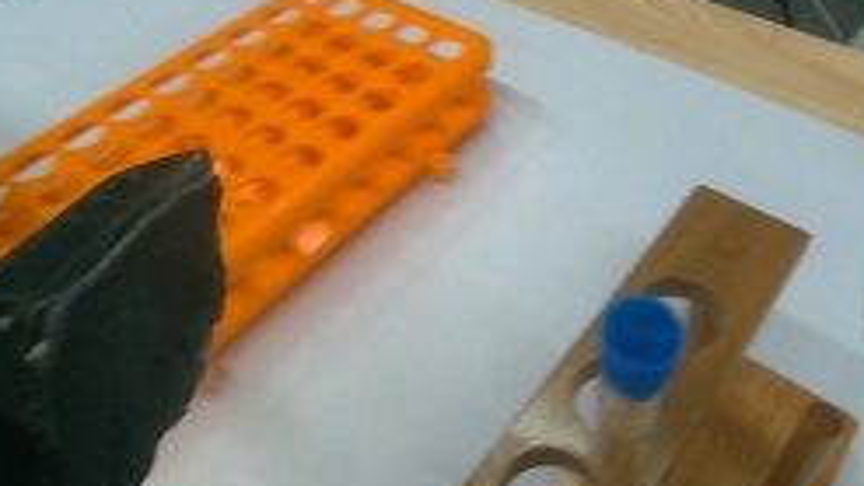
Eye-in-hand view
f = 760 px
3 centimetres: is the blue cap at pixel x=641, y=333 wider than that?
no

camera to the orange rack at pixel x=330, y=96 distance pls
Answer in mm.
330 millimetres

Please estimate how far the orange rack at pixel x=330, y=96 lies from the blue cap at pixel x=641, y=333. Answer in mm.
215 millimetres

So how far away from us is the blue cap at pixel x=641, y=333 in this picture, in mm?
146 millimetres

